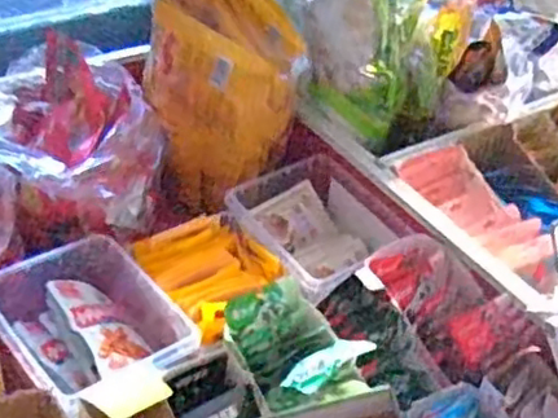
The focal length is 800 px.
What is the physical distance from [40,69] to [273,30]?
32.0 cm

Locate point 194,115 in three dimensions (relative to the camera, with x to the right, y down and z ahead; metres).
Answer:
(-0.114, -0.126, 1.098)

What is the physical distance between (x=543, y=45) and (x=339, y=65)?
0.383 metres

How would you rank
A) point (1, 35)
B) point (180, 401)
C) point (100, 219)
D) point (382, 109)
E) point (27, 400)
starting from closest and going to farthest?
point (27, 400) < point (180, 401) < point (100, 219) < point (382, 109) < point (1, 35)

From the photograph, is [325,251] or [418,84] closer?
[325,251]

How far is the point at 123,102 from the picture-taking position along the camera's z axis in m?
0.999

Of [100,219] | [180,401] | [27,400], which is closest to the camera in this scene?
[27,400]

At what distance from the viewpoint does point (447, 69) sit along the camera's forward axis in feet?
3.770

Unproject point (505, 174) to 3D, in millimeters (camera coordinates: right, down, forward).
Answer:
(308, -48, 1081)

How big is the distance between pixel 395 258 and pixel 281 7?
0.392 metres

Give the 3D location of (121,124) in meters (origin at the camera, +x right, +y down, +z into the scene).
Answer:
(-0.184, -0.098, 0.951)

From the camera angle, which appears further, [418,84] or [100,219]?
[418,84]

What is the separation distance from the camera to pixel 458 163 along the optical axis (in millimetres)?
1052

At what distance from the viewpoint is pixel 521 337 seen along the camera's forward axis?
82.2cm

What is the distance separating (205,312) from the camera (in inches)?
33.77

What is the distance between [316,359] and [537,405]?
23.1cm

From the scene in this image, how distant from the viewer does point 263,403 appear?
764 millimetres

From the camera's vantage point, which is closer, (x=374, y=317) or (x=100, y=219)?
(x=374, y=317)

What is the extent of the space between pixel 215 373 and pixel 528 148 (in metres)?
0.573

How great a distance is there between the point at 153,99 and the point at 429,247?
1.455ft

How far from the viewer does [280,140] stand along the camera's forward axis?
1.066 m

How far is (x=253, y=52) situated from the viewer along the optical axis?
38.24 inches

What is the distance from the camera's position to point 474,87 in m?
1.124
